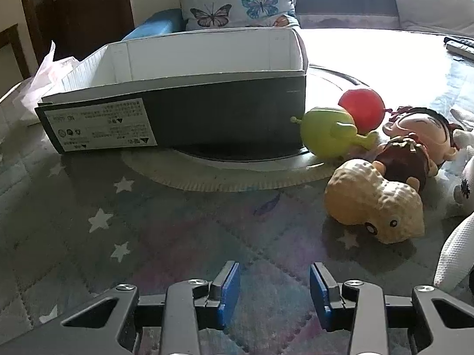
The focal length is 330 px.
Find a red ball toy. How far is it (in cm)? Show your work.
Location: (362, 107)
Opposite edges: (350, 88), (378, 127)
Size in pixels = sqrt((378 - 350)**2 + (127 - 88)**2) = 48 px
True size ~ 4.6 cm
Distance = focal length * true size / size in pixels = 330 * 4.6 / 48 = 31.6 cm
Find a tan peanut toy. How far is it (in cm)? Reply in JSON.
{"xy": [375, 201], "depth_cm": 20.0}
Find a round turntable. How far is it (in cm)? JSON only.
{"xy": [229, 164], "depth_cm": 27.0}
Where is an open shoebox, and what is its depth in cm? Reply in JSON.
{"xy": [186, 90], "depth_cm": 24.5}
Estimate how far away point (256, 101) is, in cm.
25.9
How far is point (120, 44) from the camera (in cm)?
38.1
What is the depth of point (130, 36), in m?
1.19
